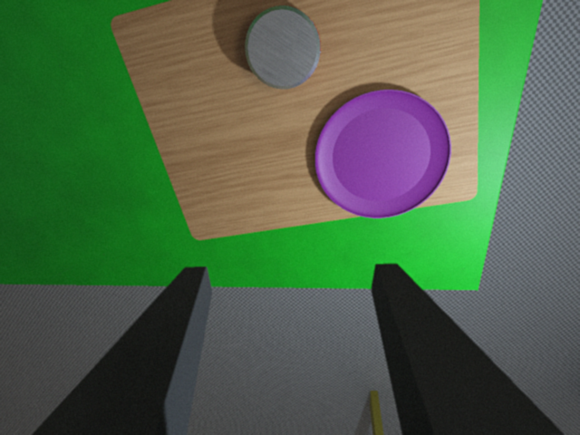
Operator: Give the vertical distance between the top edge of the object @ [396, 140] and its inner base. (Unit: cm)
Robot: 1 centimetre
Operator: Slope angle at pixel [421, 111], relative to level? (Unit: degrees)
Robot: 18°
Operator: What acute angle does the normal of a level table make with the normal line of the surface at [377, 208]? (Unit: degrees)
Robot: 19°
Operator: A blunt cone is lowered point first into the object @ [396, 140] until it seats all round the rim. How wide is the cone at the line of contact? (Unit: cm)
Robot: 17 centimetres
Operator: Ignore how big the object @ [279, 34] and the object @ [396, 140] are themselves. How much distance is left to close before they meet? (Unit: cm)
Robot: 5 centimetres
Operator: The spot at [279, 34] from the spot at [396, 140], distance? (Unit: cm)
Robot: 19 centimetres
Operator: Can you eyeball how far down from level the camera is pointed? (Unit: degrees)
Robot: 62°
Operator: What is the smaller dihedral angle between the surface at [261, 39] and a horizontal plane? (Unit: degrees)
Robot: 0°
